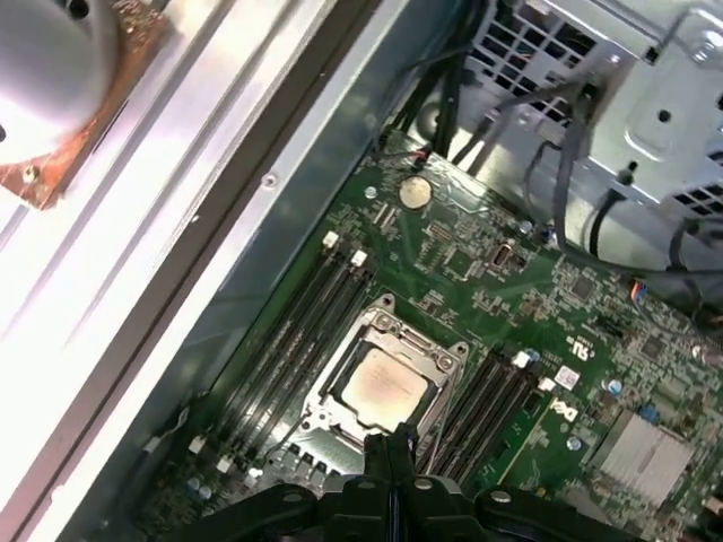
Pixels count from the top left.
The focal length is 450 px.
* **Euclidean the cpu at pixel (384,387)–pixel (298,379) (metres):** 0.054
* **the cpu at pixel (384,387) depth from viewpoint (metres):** 0.277
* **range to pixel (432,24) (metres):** 0.250
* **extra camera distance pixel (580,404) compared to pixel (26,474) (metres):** 0.150
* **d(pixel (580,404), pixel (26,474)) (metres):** 0.285
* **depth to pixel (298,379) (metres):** 0.282
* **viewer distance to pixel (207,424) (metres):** 0.283
